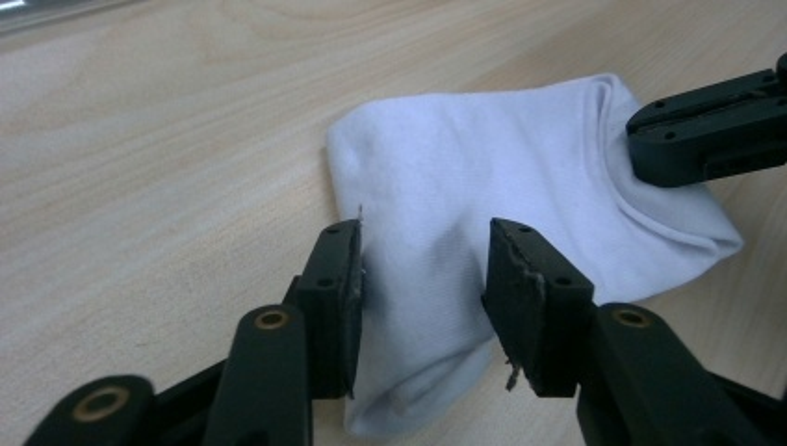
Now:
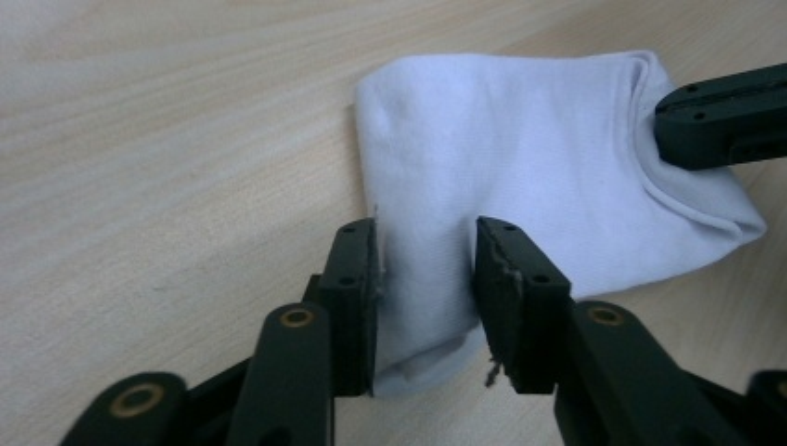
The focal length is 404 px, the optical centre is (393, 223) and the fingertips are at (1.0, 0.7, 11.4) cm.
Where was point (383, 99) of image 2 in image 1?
[351, 141]
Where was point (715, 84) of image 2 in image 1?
[682, 99]
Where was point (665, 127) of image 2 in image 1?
[637, 147]
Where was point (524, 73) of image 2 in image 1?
[488, 105]
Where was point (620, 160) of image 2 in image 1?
[593, 182]
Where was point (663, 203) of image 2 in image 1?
[638, 222]
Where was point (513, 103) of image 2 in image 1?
[480, 132]
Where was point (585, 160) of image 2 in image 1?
[557, 187]
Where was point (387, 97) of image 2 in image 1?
[354, 139]
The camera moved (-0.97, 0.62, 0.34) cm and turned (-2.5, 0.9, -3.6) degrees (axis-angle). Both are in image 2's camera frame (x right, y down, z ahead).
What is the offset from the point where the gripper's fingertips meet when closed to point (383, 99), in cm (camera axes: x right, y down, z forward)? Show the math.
In image 1: (351, 141)
Lens distortion: small
Corrected for the turn = (351, 141) rotated by (2.5, -0.9, 3.6) degrees = (350, 120)
Shift in x = 350 - 383 = -33 px
Pixels from centre = 350 - 393 = -43 px
Depth = (focal length * move right - pixels from centre * move ahead) / shift = (404 * (-0.97) - (-43) * 0.34) / (-33) = (-391.88 - (-14.62)) / (-33) = -377.26 / (-33) = 11.4 cm
Right of the camera = (x - centre x) * depth / focal length = (383 - 393) * 11.4 / 404 = -0.3 cm
Down from the camera = (y - centre y) * depth / focal length = (99 - 223) * 11.4 / 404 = -3.5 cm
Offset = (right, down, depth) - fingertips = (-0.3, -3.5, 11.4) - (1.0, 0.7, 11.4) = (-1.3, -4.2, 0.0) cm
If I closed now, would that point be between the fingertips? no
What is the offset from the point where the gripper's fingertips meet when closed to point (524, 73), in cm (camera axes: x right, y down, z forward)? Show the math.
In image 1: (488, 105)
Lens distortion: small
Corrected for the turn = (488, 105) rotated by (2.5, -0.9, 3.6) degrees = (490, 92)
Shift in x = 490 - 524 = -34 px
Pixels from centre = 490 - 393 = 97 px
Depth = (focal length * move right - pixels from centre * move ahead) / shift = (404 * (-0.97) - 97 * 0.34) / (-34) = (-391.88 - 32.98) / (-34) = -424.86 / (-34) = 12.5 cm
Right of the camera = (x - centre x) * depth / focal length = (524 - 393) * 12.5 / 404 = 4.1 cm
Down from the camera = (y - centre y) * depth / focal length = (73 - 223) * 12.5 / 404 = -4.6 cm
Offset = (right, down, depth) - fingertips = (4.1, -4.6, 12.5) - (1.0, 0.7, 11.4) = (3.1, -5.3, 1.1) cm
If I closed now, would that point be between the fingertips? no
